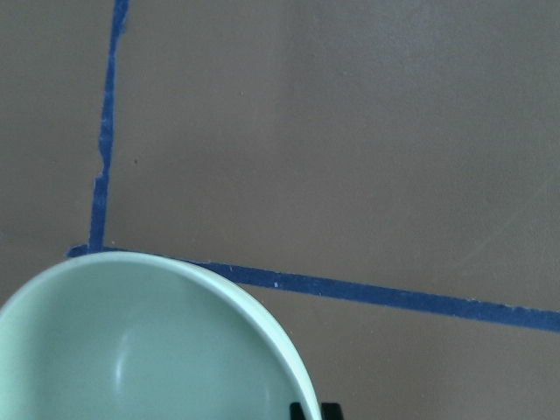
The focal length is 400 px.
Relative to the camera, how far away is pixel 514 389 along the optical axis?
0.660 ft

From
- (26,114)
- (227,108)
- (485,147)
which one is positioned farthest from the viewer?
(26,114)

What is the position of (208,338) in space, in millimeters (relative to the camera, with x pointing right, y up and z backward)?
(-33, -60, -187)

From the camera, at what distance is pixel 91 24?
9.70 inches

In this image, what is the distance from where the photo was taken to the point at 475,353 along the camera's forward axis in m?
0.205

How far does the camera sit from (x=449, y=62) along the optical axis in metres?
0.207

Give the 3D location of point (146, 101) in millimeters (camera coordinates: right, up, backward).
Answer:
(-79, 64, -239)

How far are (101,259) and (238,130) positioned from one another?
0.327 feet

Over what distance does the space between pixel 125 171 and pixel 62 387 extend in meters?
0.119

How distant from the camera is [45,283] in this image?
0.177 meters

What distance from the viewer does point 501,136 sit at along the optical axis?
20.2 centimetres

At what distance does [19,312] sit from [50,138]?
12.0cm

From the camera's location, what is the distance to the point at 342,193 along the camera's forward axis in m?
0.217

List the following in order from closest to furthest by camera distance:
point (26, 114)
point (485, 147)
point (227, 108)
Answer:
1. point (485, 147)
2. point (227, 108)
3. point (26, 114)

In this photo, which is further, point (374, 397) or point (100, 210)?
point (100, 210)

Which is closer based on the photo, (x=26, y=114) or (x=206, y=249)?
(x=206, y=249)

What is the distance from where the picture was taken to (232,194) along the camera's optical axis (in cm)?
22.9

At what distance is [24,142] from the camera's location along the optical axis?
0.839 ft

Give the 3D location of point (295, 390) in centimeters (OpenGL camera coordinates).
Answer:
(0.6, -7.5, -16.7)

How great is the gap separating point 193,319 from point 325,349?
0.076m

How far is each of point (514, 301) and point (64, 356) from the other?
217mm

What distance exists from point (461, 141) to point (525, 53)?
0.052 meters
